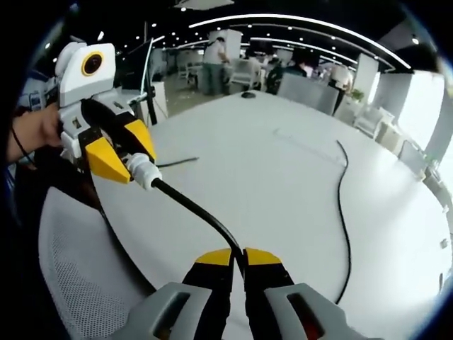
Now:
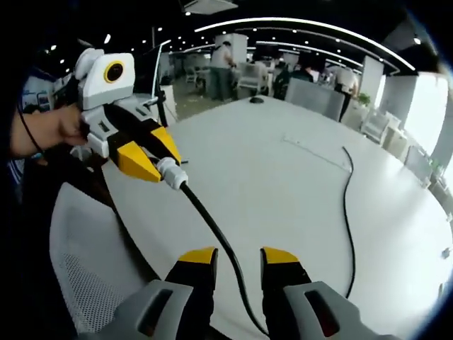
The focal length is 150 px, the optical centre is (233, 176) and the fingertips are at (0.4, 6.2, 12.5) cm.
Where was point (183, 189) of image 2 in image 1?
[160, 187]
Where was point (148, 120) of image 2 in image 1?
[125, 113]
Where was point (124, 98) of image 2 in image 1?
[102, 92]
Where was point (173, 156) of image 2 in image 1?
[146, 151]
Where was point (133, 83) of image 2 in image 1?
[113, 76]
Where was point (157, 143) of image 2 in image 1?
[131, 138]
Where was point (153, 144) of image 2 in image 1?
[127, 139]
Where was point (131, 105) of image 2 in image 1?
[109, 99]
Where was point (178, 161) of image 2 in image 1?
[152, 157]
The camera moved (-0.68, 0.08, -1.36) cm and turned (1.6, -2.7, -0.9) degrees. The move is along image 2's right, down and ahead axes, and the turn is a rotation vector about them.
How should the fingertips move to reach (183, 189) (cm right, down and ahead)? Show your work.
Match in image 1: (160, 187)
Lens distortion: too large to triangulate
Estimated depth ≈ 12.1 cm
Right of the camera ≈ -4.2 cm
Down from the camera ≈ 1.1 cm
Offset = (right, down, depth) - fingertips = (-4.2, 1.1, 12.1) - (0.4, 6.2, 12.5) = (-4.6, -5.1, -0.4) cm
Between the fingers? no
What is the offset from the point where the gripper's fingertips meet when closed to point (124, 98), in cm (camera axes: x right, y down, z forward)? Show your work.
Match in image 1: (102, 92)
Lens distortion: too large to triangulate
Estimated depth ≈ 14.3 cm
Right of the camera ≈ -14.9 cm
Down from the camera ≈ -10.5 cm
Offset = (right, down, depth) - fingertips = (-14.9, -10.5, 14.3) - (0.4, 6.2, 12.5) = (-15.3, -16.7, 1.8) cm
Between the fingers? no
